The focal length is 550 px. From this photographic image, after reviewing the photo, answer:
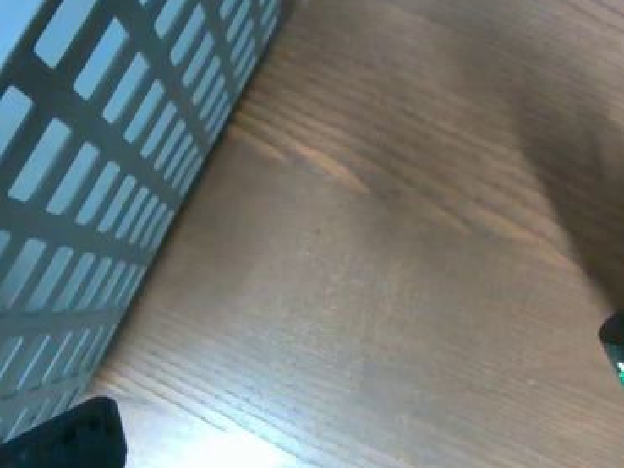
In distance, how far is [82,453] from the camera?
0.302ft

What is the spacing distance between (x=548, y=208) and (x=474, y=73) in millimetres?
113

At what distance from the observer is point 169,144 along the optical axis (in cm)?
29.8

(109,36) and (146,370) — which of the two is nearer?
(109,36)

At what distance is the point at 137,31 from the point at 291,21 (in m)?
0.215

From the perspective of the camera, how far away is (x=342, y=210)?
14.86 inches

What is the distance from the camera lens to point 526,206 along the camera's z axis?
0.375 meters

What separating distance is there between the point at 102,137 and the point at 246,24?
13.4 centimetres

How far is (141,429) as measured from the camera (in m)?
0.359

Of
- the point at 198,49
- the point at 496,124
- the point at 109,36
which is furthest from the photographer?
the point at 496,124

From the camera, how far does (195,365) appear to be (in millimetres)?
364

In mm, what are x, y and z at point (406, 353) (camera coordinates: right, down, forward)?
(64, 80, 362)

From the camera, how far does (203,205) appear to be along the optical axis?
380 mm

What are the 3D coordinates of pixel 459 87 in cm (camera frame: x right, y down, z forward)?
(10.7, -10.7, 38.9)

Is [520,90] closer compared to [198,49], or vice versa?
[198,49]

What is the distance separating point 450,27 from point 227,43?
0.180 metres

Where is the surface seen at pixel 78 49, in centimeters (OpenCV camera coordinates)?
(-7.0, -5.6, 17.5)

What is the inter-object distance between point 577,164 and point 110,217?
0.308 metres

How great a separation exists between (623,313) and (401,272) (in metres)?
0.170

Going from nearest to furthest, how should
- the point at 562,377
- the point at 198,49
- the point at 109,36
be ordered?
the point at 109,36, the point at 198,49, the point at 562,377

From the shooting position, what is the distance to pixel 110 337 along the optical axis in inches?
14.19

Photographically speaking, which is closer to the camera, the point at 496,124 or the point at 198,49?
the point at 198,49

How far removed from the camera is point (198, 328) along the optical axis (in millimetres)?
368
